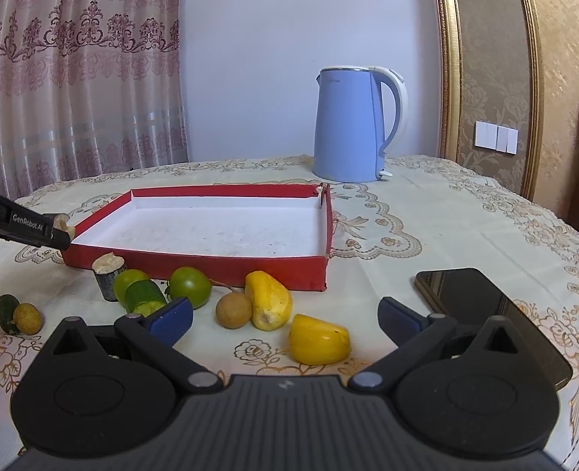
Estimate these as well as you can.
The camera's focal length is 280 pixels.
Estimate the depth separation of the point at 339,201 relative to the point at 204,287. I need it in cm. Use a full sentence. The offset in depth of the point at 339,201 relative to the point at 204,287 is 21.8 cm.
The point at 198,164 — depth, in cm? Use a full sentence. From where the picture was taken, the point at 198,164 is about 68.7 cm away.
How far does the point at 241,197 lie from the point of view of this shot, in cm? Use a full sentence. From where the picture was taken, the point at 241,197 is about 39.9 cm away.
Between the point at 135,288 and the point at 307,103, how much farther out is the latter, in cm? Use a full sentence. Taking the point at 135,288 as the reference, the point at 307,103 is farther away by 89.9 cm.
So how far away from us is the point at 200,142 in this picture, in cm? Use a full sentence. By my estimate, the point at 200,142 is 135.1 cm from the camera.
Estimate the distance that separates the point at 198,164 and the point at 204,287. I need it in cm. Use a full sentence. The distance of the point at 198,164 from the point at 204,287 is about 55.2 cm.
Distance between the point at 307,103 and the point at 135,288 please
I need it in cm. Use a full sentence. The direct distance between the point at 307,103 and the point at 135,288 works out to 109.5 cm.
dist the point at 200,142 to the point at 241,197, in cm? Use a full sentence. A string stretched from the point at 200,142 to the point at 241,197 would measure 111.3 cm.
